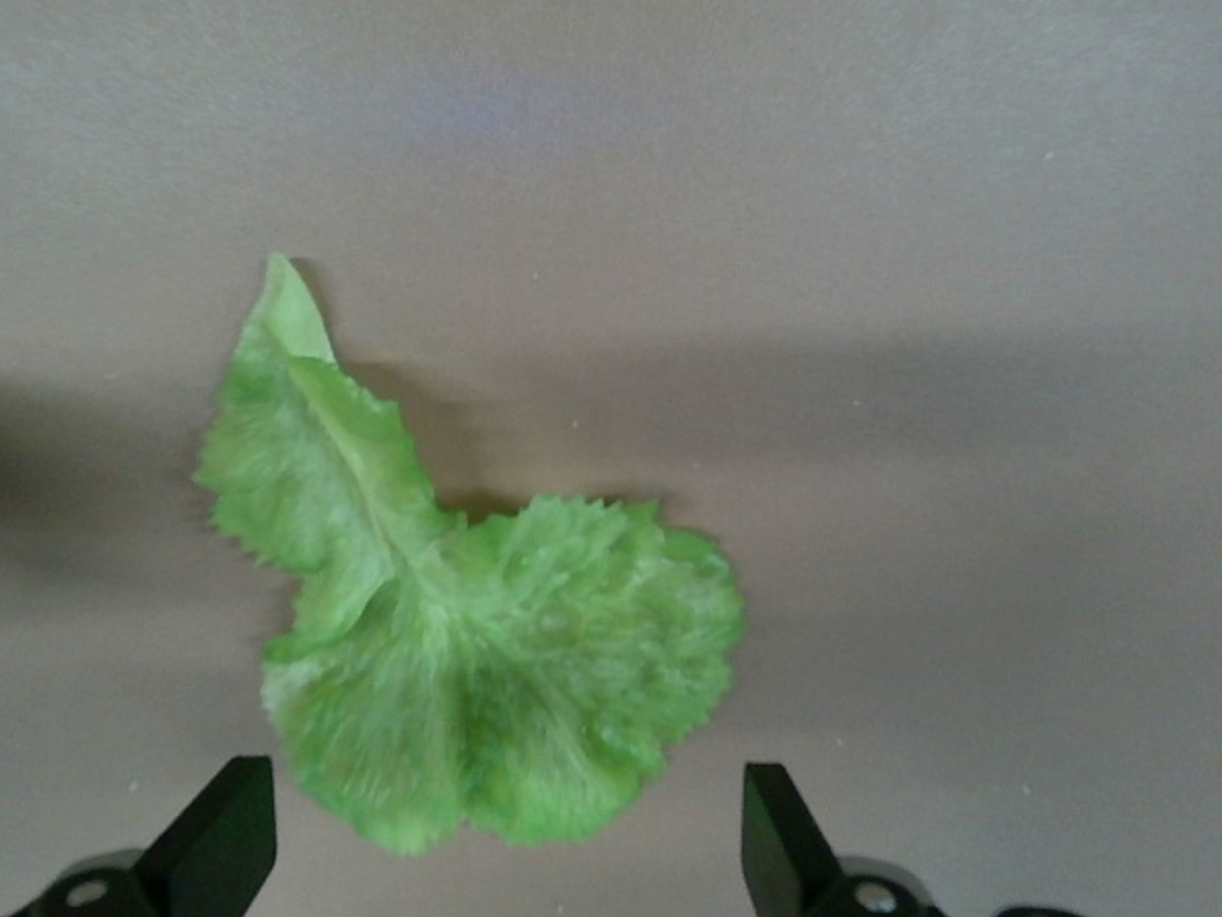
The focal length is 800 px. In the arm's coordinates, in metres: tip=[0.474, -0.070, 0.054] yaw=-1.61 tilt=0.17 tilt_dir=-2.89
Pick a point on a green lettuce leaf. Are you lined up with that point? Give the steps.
Green lettuce leaf: pixel (495, 672)
Spot straight below the gripper: (515, 666)
Gap right in the picture ≈ -0.005 m
Gap up in the picture ≈ -0.002 m
Picture right, in the arm's axes = (cos(yaw), sin(yaw)) = (cos(-1.61), sin(-1.61)) = (-0.039, -0.999)
Picture up, in the arm's axes = (-sin(yaw), cos(yaw)) = (0.999, -0.039)
Move = gap right * picture right + gap up * picture up = -0.005 * (-0.039, -0.999) + (-0.002) * (0.999, -0.039) = (-0.002, 0.005) m
Target = tip + move = (0.474, -0.070) + (-0.002, 0.005) = (0.472, -0.065) m
Length of the move = sqrt((-0.002)^2 + 0.005^2) = 0.005 m
Lined up (within 0.02 m)? 0.005 < 0.02, so yes
